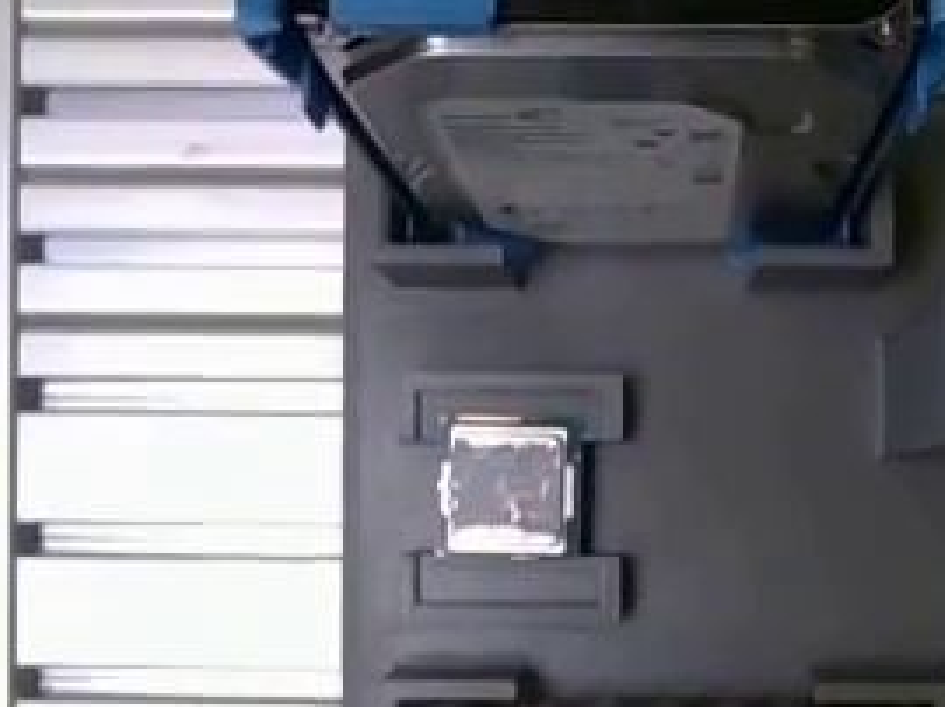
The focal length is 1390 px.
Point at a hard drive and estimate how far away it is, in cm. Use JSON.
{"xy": [575, 89], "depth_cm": 24.0}
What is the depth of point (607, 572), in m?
0.357
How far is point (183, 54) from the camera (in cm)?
37.4
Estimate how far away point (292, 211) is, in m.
0.373
